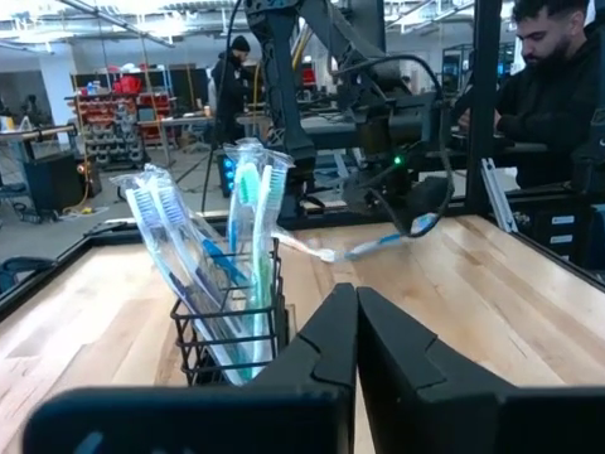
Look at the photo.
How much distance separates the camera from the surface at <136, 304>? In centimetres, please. about 53.4 cm
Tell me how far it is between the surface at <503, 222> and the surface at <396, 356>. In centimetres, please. about 71.9 cm
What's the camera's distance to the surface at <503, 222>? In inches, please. about 27.6 in
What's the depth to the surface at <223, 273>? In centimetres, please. about 33.3 cm
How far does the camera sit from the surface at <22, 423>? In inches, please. about 13.7 in
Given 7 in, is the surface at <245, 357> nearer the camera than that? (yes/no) no
